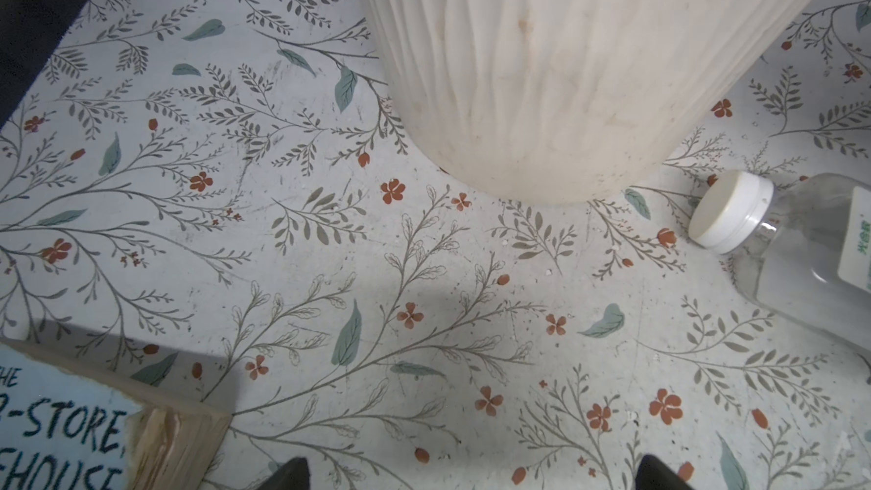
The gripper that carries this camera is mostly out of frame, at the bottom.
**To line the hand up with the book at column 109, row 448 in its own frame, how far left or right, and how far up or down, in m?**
To center the book at column 109, row 448 on the tool axis, the gripper moves 0.154 meters to the left and 0.033 meters down.

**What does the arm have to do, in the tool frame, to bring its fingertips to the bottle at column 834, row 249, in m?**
Go 0.169 meters to the right, 0.033 meters up and 0.081 meters forward.

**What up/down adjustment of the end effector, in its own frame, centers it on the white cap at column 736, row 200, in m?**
It's 0.050 meters up in the gripper's frame.

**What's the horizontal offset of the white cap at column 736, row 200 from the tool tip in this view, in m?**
Estimate: 0.132 meters to the right.

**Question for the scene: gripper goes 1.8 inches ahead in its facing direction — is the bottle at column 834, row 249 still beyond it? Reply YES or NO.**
YES.

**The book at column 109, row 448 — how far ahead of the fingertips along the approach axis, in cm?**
3.4 centimeters or so.

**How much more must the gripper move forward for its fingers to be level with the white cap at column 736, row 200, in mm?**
101 millimeters more.

